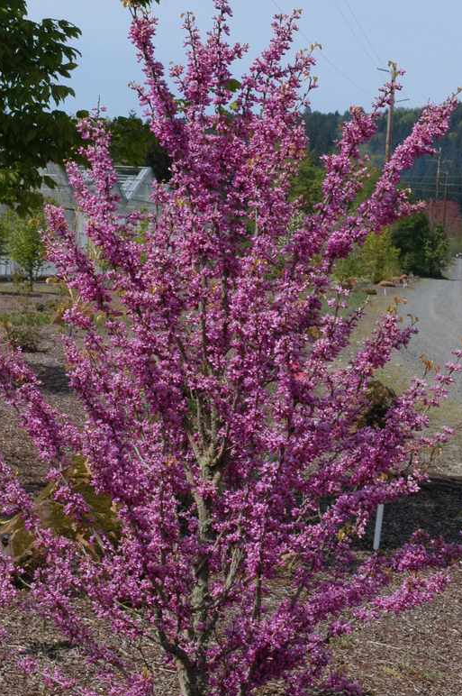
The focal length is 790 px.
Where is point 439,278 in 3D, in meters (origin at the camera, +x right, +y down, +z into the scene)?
(15.32, -5.11, 58.39)

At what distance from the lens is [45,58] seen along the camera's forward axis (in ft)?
24.5

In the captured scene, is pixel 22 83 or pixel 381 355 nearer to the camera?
pixel 381 355

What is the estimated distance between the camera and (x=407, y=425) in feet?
9.86

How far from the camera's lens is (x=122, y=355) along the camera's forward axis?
2860mm

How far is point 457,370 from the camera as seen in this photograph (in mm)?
3237

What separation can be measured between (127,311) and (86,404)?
39cm

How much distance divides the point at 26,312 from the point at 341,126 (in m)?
12.9

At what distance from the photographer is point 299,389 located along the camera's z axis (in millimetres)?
2696

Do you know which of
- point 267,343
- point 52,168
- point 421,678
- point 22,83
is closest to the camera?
point 267,343

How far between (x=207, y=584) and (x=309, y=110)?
1.96 m

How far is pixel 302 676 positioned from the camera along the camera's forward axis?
9.95 ft

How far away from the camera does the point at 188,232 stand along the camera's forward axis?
9.47 ft

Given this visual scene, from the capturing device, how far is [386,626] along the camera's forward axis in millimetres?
5821

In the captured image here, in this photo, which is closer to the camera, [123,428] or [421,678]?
[123,428]

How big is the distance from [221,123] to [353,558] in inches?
68.3

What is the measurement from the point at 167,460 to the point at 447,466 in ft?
29.3

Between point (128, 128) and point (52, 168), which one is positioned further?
point (52, 168)

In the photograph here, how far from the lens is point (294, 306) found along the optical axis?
2734 millimetres

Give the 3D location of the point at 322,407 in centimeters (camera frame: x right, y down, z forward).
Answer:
(35, 23, 299)

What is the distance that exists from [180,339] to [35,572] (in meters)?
1.13

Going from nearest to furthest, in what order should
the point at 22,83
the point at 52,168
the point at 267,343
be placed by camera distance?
1. the point at 267,343
2. the point at 22,83
3. the point at 52,168

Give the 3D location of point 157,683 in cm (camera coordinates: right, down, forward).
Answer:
(-43, 197, 460)
